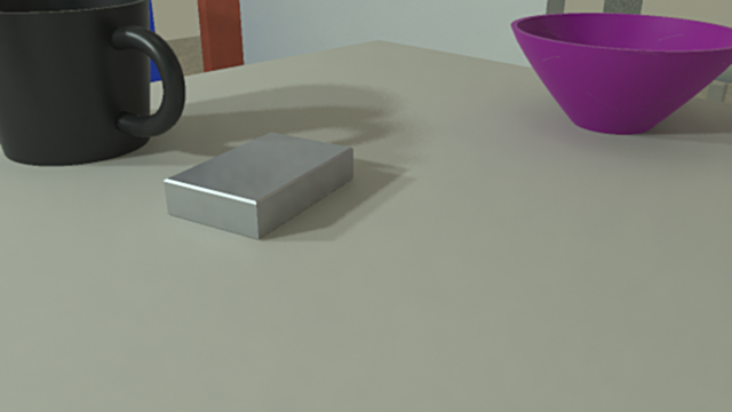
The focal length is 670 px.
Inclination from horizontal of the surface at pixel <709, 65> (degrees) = 59
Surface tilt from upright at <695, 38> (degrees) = 31
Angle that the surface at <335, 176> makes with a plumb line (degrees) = 0
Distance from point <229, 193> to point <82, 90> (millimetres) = 105
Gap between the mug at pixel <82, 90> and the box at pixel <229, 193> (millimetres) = 29
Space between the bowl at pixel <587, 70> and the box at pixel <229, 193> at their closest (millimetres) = 115
